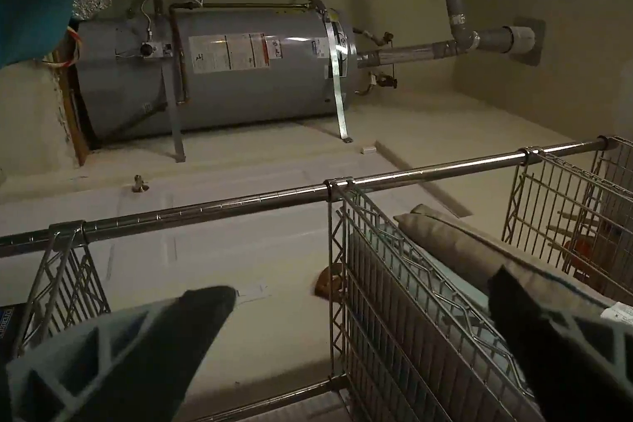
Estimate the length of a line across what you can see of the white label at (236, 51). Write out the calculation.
Physical size ≈ 38.1 cm
Endpoints: (191, 55), (269, 49)
Apparent size = √((269 − 191)² + (55 − 49)²) = 78 px
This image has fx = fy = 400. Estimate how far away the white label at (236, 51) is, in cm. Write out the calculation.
Distance from the camera = focal length × physical size / apparent size = 400 × 38.1 / 78 = 195.4 cm
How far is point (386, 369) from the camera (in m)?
0.554
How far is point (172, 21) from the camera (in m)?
1.876
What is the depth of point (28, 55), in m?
0.430
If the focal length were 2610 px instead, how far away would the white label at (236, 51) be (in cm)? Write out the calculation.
Distance from the camera = focal length × physical size / apparent size = 2610 × 38.1 / 78 = 1274.9 cm
